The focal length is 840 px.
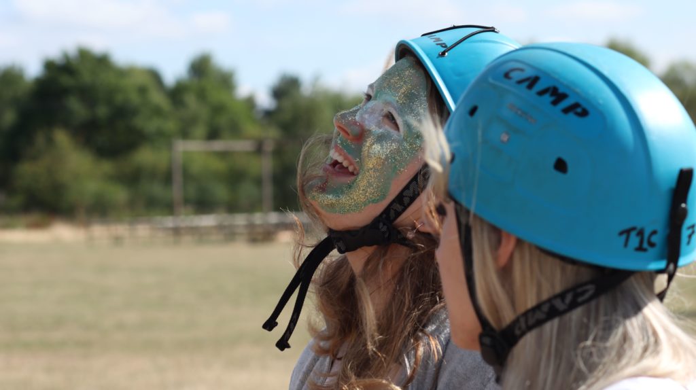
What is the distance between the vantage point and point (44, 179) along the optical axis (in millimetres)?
57562

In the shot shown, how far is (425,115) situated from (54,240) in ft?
144

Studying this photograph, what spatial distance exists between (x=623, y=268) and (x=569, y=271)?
0.10 meters

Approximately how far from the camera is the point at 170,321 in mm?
16188

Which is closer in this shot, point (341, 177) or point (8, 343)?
point (341, 177)

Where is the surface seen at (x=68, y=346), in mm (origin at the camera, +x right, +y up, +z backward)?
(-4511, -2456, -13500)

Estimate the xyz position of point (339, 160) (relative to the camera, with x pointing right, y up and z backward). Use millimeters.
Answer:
(-28, 113, -2744)

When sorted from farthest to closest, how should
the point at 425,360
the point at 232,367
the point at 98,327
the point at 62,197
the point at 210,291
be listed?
the point at 62,197 > the point at 210,291 > the point at 98,327 > the point at 232,367 > the point at 425,360

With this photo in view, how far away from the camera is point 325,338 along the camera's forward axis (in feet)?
8.89

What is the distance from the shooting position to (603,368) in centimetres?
152

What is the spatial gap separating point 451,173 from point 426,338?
893mm

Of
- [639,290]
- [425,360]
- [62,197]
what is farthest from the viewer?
[62,197]

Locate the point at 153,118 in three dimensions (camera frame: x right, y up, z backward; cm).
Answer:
(-1538, 606, -6619)

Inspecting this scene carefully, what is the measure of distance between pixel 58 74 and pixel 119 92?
4.94 metres

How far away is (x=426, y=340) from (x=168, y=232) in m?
45.1

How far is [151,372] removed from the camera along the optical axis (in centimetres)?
1152

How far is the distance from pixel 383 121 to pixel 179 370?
9.62 m

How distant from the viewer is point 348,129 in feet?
8.82

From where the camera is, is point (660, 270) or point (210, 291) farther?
point (210, 291)

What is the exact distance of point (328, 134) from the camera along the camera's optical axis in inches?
122

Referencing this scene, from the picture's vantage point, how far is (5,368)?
11734mm

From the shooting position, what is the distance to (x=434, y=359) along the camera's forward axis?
245 centimetres

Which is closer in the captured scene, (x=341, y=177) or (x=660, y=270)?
(x=660, y=270)
